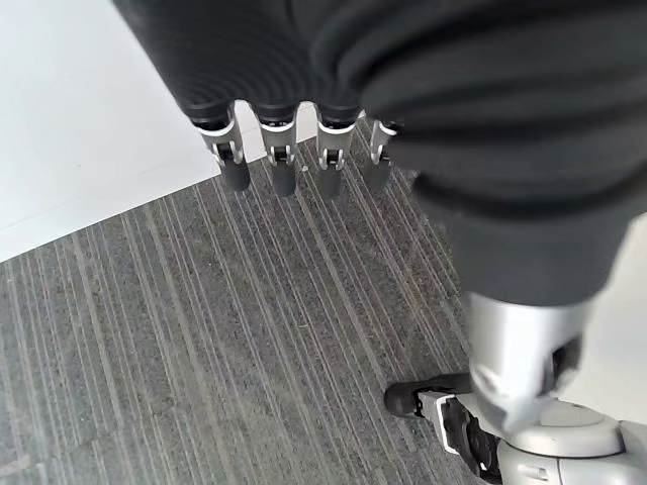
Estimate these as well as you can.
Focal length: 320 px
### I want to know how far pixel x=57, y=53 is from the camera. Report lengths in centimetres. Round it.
Looks like 40 centimetres.

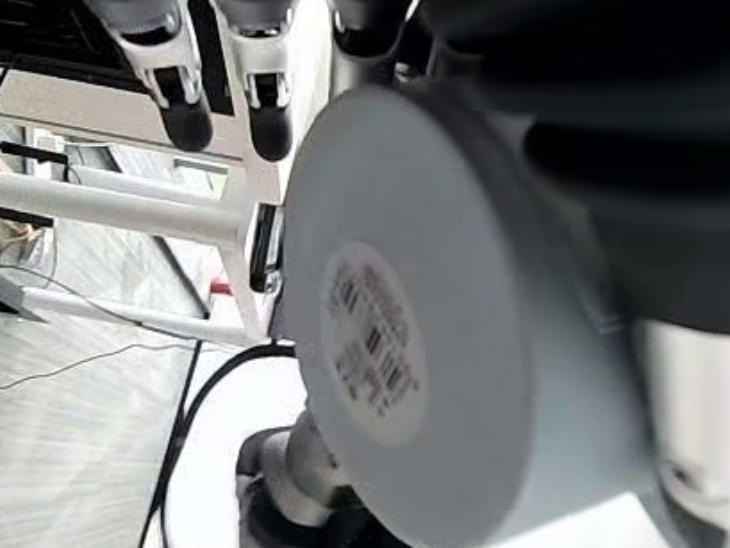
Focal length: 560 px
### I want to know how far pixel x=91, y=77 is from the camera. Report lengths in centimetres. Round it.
Looks like 58 centimetres.

